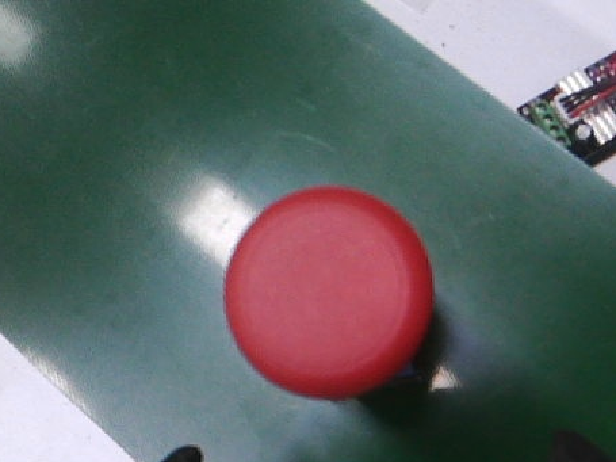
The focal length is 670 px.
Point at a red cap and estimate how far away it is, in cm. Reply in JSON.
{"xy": [329, 290], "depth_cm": 11.7}
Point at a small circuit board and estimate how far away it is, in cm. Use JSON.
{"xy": [597, 110], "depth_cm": 25.3}
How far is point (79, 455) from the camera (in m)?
0.268
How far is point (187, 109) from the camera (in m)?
0.206
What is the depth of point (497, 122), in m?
0.194
